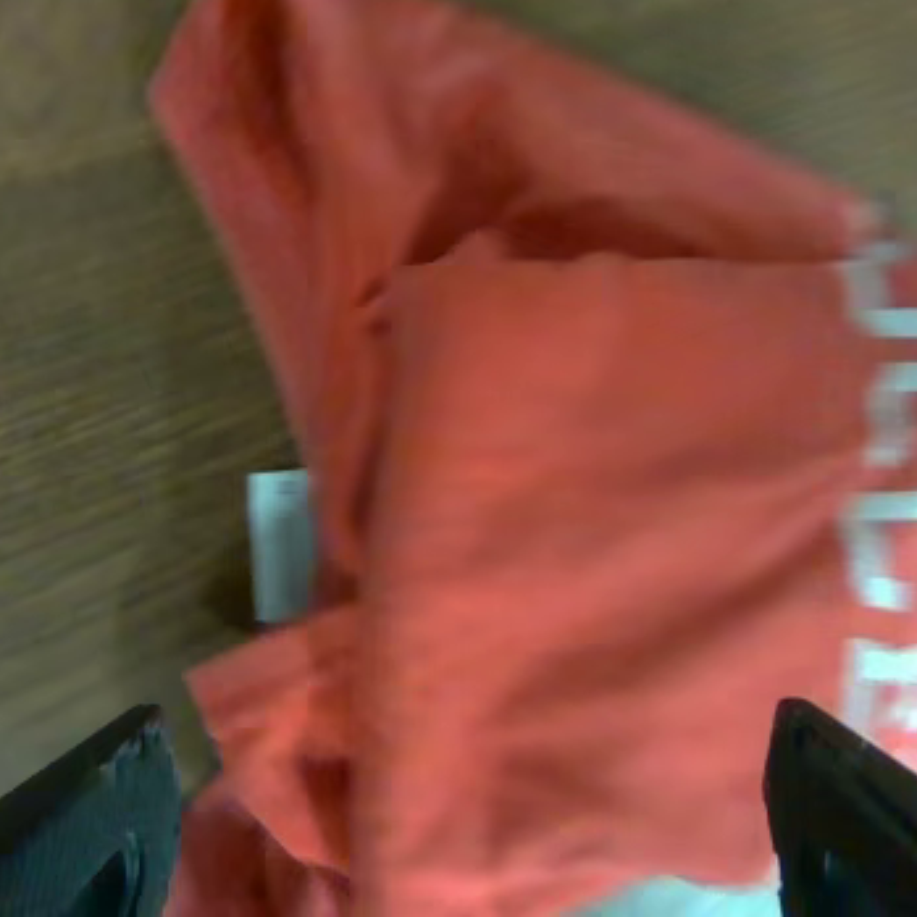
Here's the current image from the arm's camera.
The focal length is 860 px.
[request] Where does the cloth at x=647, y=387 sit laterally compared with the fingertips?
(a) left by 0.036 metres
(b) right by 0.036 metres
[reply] b
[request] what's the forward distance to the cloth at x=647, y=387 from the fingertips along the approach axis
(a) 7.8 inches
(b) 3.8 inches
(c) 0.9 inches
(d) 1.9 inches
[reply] b
